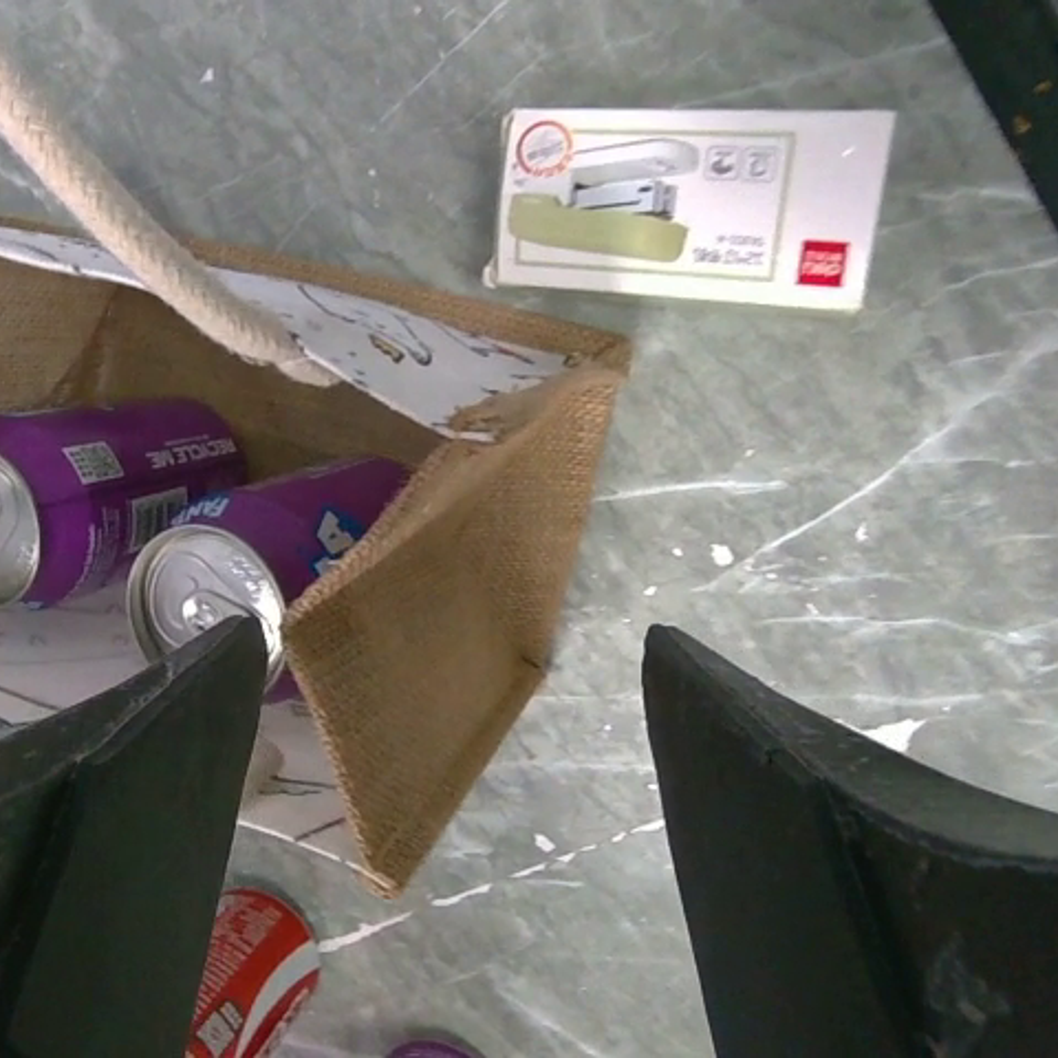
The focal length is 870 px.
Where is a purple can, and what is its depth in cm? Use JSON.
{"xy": [29, 508], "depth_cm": 25.8}
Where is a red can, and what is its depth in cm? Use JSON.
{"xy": [265, 957], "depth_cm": 36.9}
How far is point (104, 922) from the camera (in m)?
0.09
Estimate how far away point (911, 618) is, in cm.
29.2
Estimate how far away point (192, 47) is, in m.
0.33
